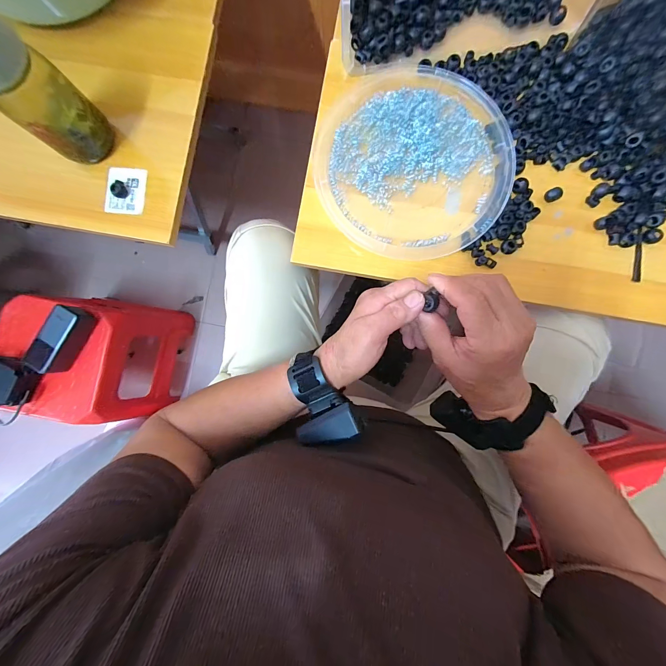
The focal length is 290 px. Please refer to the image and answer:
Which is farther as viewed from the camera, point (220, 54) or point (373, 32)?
point (220, 54)

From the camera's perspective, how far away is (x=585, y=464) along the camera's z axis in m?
0.266

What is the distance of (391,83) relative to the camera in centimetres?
36.8

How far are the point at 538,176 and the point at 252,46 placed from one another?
83.3cm

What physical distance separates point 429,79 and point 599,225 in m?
0.276

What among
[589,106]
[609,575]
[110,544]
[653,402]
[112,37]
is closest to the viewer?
[110,544]

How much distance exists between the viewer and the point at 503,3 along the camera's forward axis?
35.9 centimetres

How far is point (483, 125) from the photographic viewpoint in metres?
0.360

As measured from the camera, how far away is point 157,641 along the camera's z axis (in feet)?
0.456

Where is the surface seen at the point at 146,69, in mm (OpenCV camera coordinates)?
(-271, -383, 423)

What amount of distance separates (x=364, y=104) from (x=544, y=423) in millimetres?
409

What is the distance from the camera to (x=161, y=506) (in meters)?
0.207

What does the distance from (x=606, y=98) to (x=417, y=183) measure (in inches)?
9.52

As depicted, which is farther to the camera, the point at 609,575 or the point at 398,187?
the point at 398,187

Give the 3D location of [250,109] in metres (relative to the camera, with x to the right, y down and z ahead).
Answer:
(-0.238, -0.648, 0.845)

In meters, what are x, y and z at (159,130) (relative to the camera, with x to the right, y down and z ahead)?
(-0.253, -0.296, 0.425)

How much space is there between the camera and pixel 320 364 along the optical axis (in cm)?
27.3

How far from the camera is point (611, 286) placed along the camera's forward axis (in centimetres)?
35.6

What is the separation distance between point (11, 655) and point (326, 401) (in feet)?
0.707

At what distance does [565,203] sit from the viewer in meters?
0.362

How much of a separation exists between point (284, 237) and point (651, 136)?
455mm

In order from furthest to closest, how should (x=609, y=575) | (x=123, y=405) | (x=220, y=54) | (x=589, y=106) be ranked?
(x=220, y=54) > (x=123, y=405) > (x=589, y=106) > (x=609, y=575)

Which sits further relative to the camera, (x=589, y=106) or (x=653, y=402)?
(x=653, y=402)
